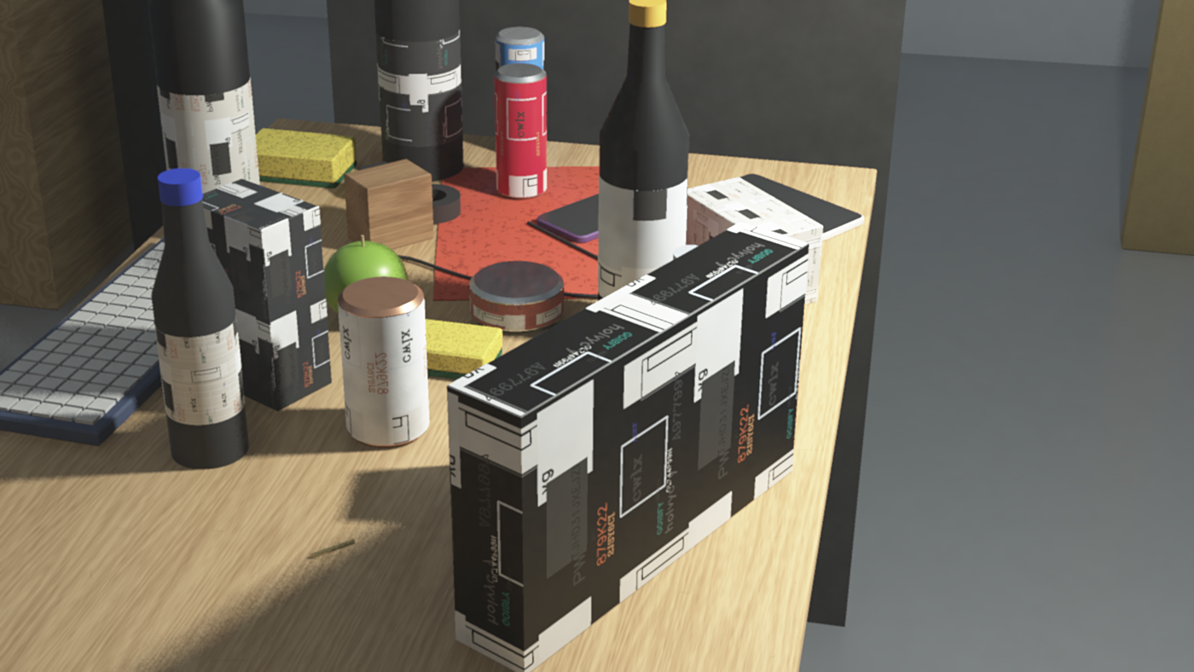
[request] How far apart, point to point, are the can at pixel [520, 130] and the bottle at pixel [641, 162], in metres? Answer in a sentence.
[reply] The distance separating the can at pixel [520, 130] and the bottle at pixel [641, 162] is roughly 0.35 m.
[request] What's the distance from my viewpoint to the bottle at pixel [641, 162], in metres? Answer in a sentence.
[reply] By my estimate, the bottle at pixel [641, 162] is 1.40 m from the camera.
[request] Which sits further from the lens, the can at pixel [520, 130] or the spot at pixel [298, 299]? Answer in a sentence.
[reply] As for the spot at pixel [298, 299] and the can at pixel [520, 130], the farther away is the can at pixel [520, 130].
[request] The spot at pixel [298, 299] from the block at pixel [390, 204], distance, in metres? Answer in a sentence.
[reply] Measured point to point, the spot at pixel [298, 299] and the block at pixel [390, 204] are 0.30 m apart.
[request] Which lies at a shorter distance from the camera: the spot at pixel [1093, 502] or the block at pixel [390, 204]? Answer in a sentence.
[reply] Of the spot at pixel [1093, 502] and the block at pixel [390, 204], the shallower in depth is the block at pixel [390, 204].
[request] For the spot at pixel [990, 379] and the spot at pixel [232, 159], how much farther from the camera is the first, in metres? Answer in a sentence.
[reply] The spot at pixel [990, 379] is farther from the camera than the spot at pixel [232, 159] by 1.42 m.
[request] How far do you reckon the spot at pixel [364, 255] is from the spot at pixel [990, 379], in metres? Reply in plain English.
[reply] Straight-line distance, the spot at pixel [364, 255] to the spot at pixel [990, 379]: 1.82 m.
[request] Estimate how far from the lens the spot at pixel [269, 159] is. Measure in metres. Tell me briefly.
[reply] The spot at pixel [269, 159] sits 1.79 m from the camera.
